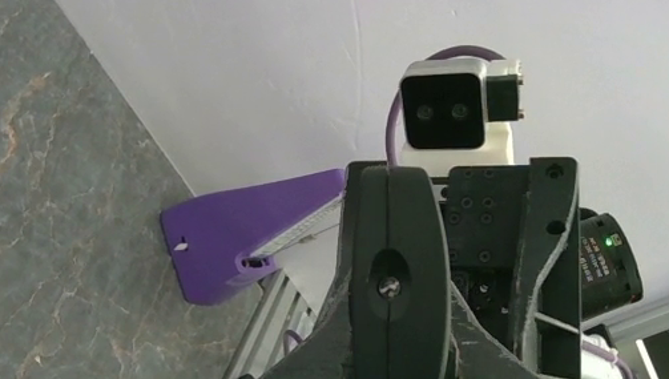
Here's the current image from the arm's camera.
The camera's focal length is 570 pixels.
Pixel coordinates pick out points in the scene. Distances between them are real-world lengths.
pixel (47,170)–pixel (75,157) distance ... 42 millimeters
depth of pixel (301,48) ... 698 millimeters
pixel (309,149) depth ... 743 millimeters
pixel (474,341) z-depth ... 99 millimeters
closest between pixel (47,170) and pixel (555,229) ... pixel (555,229)
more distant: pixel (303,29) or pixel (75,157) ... pixel (303,29)
